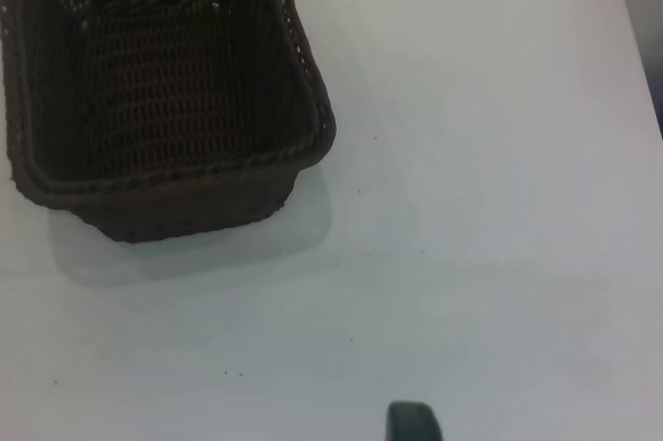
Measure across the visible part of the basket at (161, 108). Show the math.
True span ~ 19.4 cm
Edges: (6, 121), (336, 121)
Span in the image = 336 - 6 = 330 px
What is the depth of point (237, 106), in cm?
54.8
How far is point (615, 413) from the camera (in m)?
0.46
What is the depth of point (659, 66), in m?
0.65
